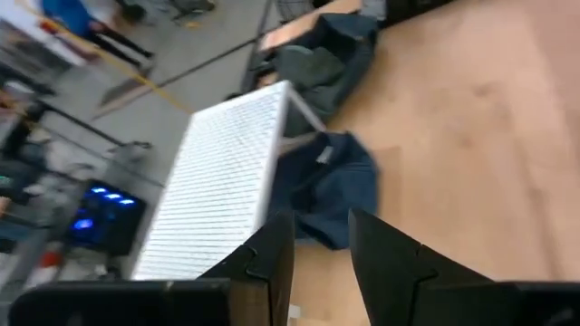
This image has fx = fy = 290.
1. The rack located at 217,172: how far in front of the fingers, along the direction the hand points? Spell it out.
thirty centimetres
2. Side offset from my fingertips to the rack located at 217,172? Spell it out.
left by twelve centimetres
